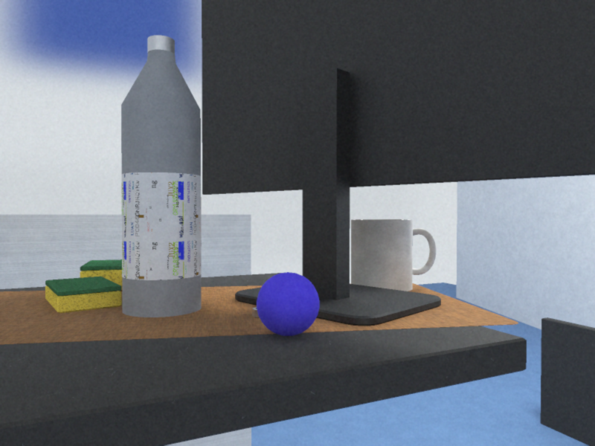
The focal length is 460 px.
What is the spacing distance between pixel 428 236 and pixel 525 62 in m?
0.319

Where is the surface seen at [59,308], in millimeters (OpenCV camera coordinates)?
(-264, 95, 513)

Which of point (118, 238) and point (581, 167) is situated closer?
point (581, 167)

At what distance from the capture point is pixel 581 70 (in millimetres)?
386

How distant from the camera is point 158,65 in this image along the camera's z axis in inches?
20.18

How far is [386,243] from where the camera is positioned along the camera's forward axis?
25.58 inches

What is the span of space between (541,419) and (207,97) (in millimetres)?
2170

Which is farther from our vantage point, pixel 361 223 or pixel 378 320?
pixel 361 223

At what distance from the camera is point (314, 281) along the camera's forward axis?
0.565 m

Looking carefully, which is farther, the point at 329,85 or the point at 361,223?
the point at 361,223

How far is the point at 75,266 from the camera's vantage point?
0.936 meters

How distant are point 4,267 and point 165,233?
1.887 ft

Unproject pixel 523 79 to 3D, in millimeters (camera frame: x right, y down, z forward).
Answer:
(204, -130, 418)

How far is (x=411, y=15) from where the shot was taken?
497 millimetres

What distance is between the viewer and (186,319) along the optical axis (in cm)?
48.6

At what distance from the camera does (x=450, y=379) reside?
37.5cm

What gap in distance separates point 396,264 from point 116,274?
0.398 meters
